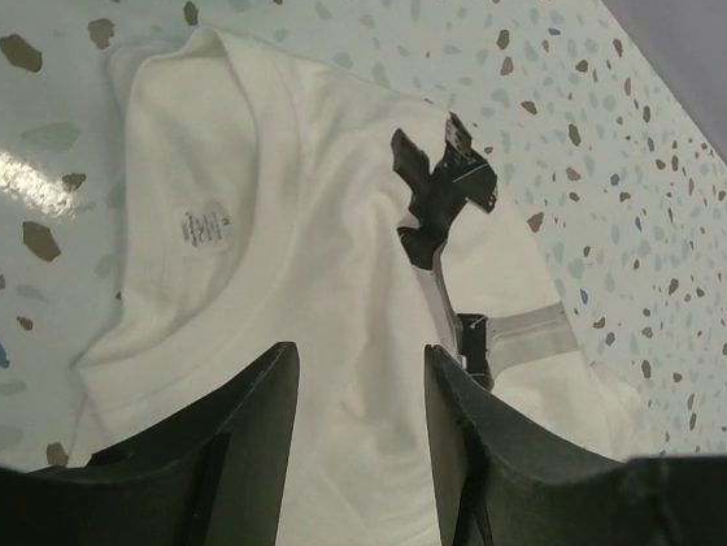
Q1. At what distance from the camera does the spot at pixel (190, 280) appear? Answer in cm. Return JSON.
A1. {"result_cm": 28.7}

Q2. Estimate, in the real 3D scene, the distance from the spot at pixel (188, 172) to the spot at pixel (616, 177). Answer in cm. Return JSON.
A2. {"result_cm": 40.6}

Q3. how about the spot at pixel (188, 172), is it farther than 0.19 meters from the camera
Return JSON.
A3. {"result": true}

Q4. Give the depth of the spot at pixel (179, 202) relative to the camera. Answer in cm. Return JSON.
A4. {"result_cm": 28.6}

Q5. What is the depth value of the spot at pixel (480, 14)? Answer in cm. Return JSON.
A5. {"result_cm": 40.5}

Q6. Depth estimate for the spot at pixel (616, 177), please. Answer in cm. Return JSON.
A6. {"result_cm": 49.0}

